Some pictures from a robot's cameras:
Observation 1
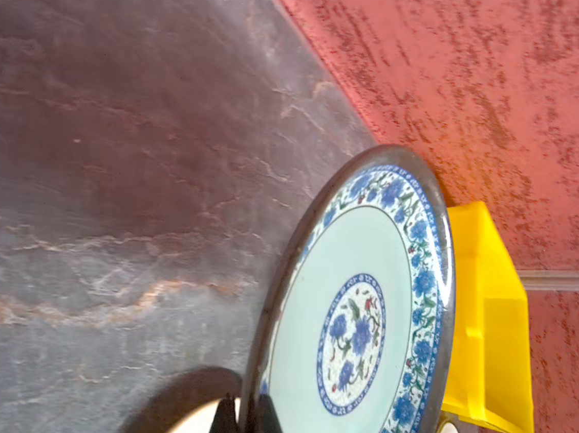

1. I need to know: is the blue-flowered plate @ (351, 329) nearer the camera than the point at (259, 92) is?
Yes.
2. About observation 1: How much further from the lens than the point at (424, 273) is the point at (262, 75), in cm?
by 11.2 cm
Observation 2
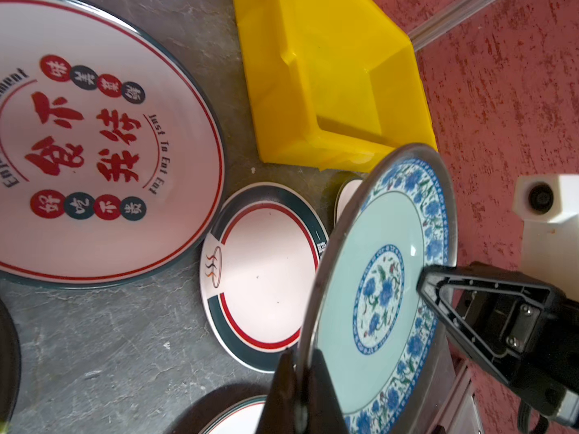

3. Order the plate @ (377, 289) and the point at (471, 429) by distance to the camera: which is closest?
the plate @ (377, 289)
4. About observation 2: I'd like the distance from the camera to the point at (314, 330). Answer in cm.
Somewhere near 8.2 cm.
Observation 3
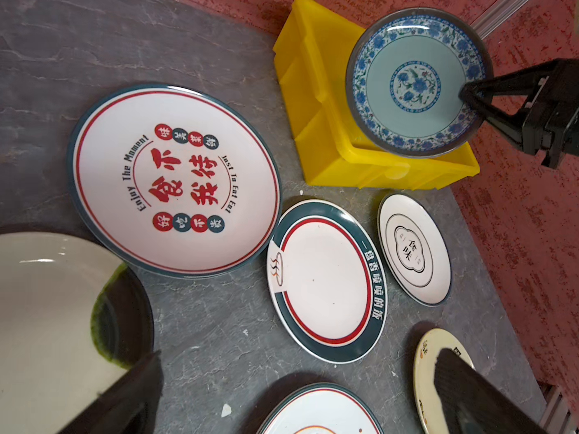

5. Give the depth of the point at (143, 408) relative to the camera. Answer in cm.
Roughly 8.6 cm.
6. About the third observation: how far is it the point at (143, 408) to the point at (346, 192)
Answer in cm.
38.2 cm
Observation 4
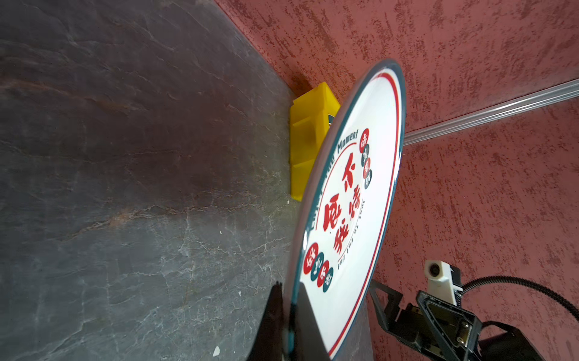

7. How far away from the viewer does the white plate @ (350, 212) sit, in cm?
Around 17.5 cm.
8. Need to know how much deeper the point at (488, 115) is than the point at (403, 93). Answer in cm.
I'd say 50.7 cm.
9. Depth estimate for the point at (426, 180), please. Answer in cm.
Around 74.0 cm.
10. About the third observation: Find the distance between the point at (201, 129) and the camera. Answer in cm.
That's 32.4 cm.
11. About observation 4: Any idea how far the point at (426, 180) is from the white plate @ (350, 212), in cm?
It comes to 72.2 cm.
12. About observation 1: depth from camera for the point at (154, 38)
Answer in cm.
Its depth is about 21.9 cm.
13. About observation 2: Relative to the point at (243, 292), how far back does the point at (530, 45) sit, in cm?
Around 24.4 cm deeper.
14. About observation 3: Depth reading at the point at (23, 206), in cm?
The depth is 22.3 cm.
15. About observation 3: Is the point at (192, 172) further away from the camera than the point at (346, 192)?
No.
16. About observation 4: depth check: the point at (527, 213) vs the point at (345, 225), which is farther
I'd go with the point at (527, 213).
